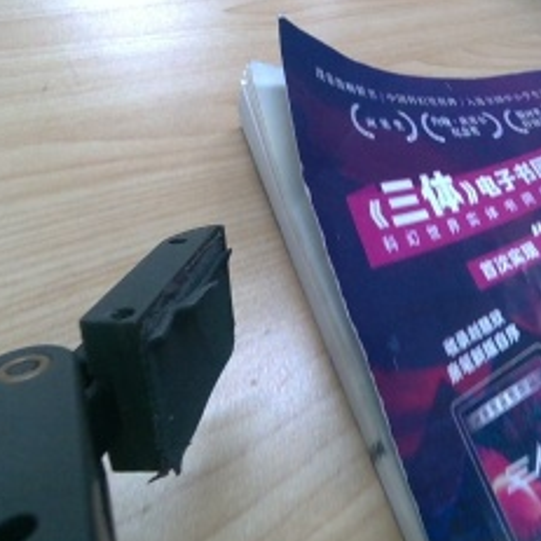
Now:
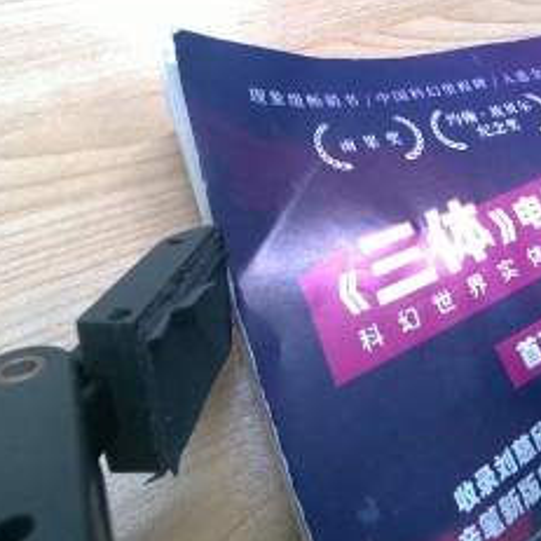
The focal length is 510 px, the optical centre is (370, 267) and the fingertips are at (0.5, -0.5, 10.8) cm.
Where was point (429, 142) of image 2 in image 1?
[421, 133]
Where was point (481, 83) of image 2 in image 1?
[453, 101]
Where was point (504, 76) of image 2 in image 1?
[468, 100]
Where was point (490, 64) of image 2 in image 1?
[459, 90]
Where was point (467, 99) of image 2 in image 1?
[444, 110]
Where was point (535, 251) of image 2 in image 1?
[490, 210]
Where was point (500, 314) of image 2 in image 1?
[468, 245]
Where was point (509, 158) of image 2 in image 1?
[472, 150]
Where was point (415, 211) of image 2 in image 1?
[414, 173]
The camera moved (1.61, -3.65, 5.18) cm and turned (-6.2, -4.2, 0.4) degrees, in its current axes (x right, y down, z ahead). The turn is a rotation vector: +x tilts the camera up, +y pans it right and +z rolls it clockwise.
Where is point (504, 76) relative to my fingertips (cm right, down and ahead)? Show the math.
Same point in image 1: (468, 100)
Lens distortion: small
Corrected for the turn = (468, 100) rotated by (6.2, 4.2, -0.4) degrees = (511, 32)
Disparity in y = 32 - 76 = -44 px
Pixels from centre = 32 - 267 = -235 px
Depth = (focal length * move down - pixels from centre * move ahead) / disparity = (510 * (-3.65) - (-235) * 5.18) / (-44) = (-1861.5 - (-1217.3)) / (-44) = -644.2 / (-44) = 14.6 cm
Right of the camera = (x - centre x) * depth / focal length = (504 - 370) * 14.6 / 510 = 3.8 cm
Down from the camera = (y - centre y) * depth / focal length = (76 - 267) * 14.6 / 510 = -5.5 cm
From the fingertips = (right, down, depth) - fingertips = (3.8, -5.5, 14.6) - (0.5, -0.5, 10.8) = (3.3, -5.0, 3.8) cm
Would closing now pinch that exact spot? no
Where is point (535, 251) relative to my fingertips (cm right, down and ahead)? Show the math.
Same point in image 1: (490, 210)
Lens distortion: small
Corrected for the turn = (490, 210) rotated by (6.2, 4.2, -0.4) degrees = (532, 150)
Disparity in y = 150 - 251 = -101 px
Pixels from centre = 150 - 267 = -117 px
Depth = (focal length * move down - pixels from centre * move ahead) / disparity = (510 * (-3.65) - (-117) * 5.18) / (-101) = (-1861.5 - (-606.06)) / (-101) = -1255.44 / (-101) = 12.4 cm
Right of the camera = (x - centre x) * depth / focal length = (535 - 370) * 12.4 / 510 = 4.0 cm
Down from the camera = (y - centre y) * depth / focal length = (251 - 267) * 12.4 / 510 = -0.4 cm
From the fingertips = (right, down, depth) - fingertips = (4.0, -0.4, 12.4) - (0.5, -0.5, 10.8) = (3.5, 0.1, 1.6) cm
Would closing now pinch that exact spot? no
